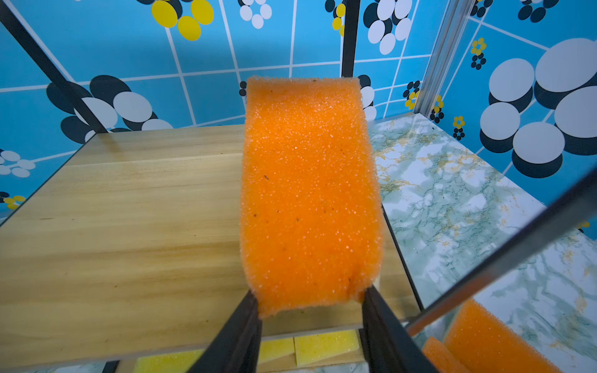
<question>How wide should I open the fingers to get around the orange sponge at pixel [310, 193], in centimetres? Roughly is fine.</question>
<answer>I'd say 7 cm.</answer>
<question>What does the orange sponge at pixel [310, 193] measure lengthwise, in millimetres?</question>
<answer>Around 113 mm, longest side.</answer>
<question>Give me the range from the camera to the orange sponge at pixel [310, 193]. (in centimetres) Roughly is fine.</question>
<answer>It's roughly 10 cm from the lens.</answer>
